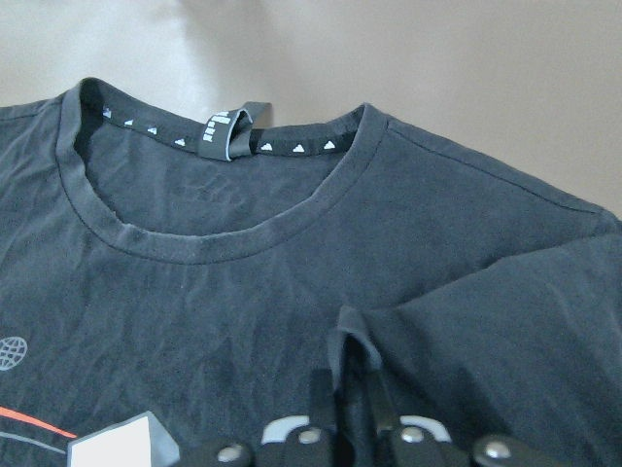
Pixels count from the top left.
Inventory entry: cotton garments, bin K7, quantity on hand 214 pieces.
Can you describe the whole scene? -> A dark grey-blue T-shirt is spread out on a light surface, with its round neckline near the top left and a small tag at the back of the collar. Part of the fabric is folded or bunched near the gripper at the bottom edge. Some of a printed design, including a small globe-like mark and an orange line, shows at the lower left.
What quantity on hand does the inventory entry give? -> The entry gives a quantity on hand of 214 pieces.
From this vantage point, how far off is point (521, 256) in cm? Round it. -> 22
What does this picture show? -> A dark T-shirt lies on a pale surface, with part of a gripper reaching in at the bottom and the fabric bunched up beside it.
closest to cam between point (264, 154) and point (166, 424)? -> point (166, 424)
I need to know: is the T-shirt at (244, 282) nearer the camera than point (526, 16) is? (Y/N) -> Y
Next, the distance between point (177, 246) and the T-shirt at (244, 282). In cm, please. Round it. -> 4
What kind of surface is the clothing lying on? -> It is lying on a plain, light beige or greyish surface.
